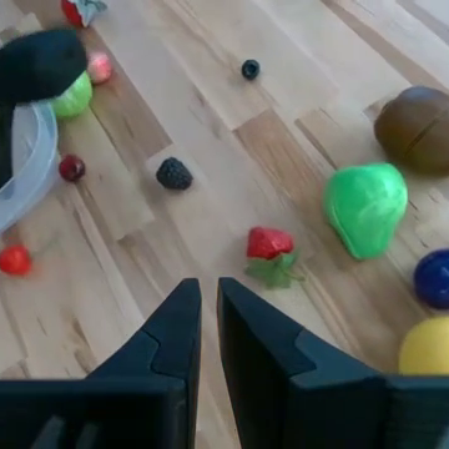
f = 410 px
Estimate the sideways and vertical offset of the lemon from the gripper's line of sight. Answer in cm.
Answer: 13.8 cm right, then 8.1 cm down
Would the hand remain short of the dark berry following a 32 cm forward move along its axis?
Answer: no
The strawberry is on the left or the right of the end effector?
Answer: right
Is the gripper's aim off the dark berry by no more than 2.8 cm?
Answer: yes
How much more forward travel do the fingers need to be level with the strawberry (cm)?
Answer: 14.6 cm
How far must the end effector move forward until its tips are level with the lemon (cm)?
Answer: 8.5 cm
